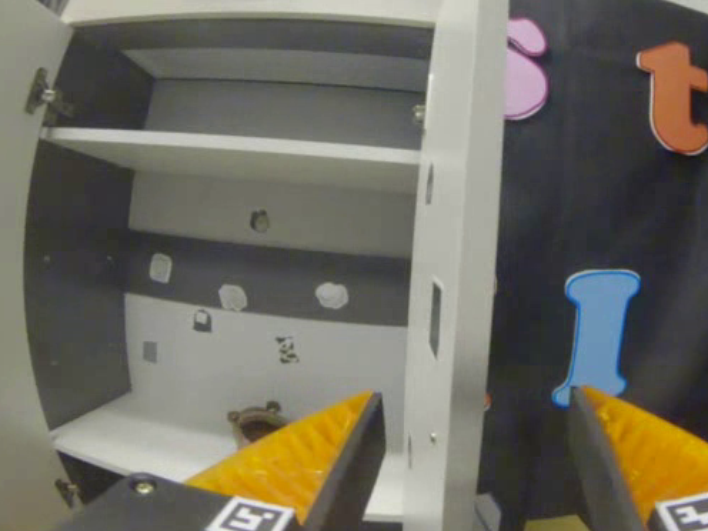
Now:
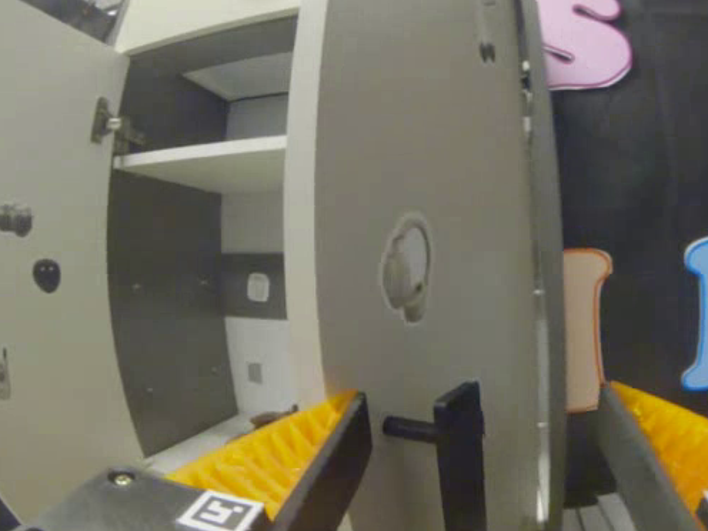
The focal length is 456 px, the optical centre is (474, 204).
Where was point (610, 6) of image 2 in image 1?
[538, 42]
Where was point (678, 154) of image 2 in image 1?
[572, 190]
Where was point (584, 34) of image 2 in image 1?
[509, 66]
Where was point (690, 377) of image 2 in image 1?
[559, 395]
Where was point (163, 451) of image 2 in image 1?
[66, 426]
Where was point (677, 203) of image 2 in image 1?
[565, 236]
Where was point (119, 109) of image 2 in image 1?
[55, 80]
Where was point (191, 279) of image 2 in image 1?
[97, 254]
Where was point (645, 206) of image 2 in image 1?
[535, 235]
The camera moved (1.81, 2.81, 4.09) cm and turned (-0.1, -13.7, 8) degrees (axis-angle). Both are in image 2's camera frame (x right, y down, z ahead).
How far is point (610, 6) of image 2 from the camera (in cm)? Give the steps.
In image 1: (538, 42)
Lens distortion: too large to triangulate
Depth by eye ~ 75.2 cm
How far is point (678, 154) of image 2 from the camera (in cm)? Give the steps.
In image 1: (572, 190)
Lens distortion: too large to triangulate
Depth by eye ~ 71.5 cm
